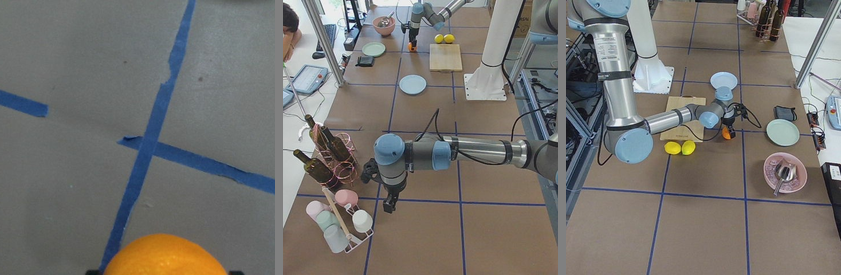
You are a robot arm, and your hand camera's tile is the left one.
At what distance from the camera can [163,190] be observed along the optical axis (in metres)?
0.172

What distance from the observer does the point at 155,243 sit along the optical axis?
146 millimetres

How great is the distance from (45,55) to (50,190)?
93 millimetres

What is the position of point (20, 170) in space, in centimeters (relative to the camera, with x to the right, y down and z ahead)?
(-7.6, 2.2, 17.3)

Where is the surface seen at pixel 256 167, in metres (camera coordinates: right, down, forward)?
(0.080, 0.020, 0.176)

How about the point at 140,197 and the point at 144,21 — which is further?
the point at 144,21

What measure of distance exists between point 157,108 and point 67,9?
0.099 meters

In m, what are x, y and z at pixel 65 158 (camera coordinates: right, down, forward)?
(-0.048, 0.014, 0.175)

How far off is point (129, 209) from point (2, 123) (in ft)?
0.335

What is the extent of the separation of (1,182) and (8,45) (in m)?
0.095

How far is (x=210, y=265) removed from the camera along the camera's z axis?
0.451 feet

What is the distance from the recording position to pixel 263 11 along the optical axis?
19.7cm

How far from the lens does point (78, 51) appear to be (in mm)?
188

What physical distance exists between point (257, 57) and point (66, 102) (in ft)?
0.459

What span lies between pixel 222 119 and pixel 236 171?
3.6 cm

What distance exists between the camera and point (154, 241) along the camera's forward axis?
14.8 cm

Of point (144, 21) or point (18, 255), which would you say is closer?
point (18, 255)

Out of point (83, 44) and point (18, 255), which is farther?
point (83, 44)

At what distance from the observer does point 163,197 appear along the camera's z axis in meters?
0.172

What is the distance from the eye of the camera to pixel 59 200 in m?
0.170

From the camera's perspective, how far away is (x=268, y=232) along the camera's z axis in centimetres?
16.9
